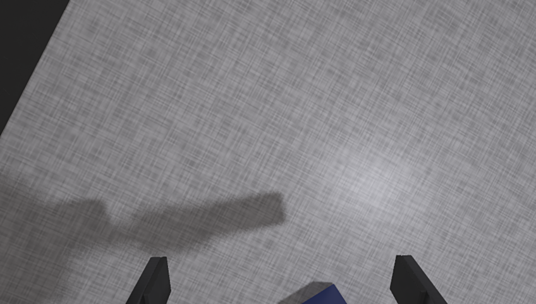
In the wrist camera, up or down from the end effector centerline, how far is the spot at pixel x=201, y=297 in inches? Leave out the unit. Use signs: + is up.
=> -2.6
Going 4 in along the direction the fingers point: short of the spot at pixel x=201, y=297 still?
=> no
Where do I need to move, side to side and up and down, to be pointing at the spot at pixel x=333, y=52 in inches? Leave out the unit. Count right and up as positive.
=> (1.6, 3.8)
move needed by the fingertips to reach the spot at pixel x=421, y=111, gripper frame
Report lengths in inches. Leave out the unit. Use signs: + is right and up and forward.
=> (4.3, 2.2, 3.8)
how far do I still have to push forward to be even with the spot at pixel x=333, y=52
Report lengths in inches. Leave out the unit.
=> 4.0
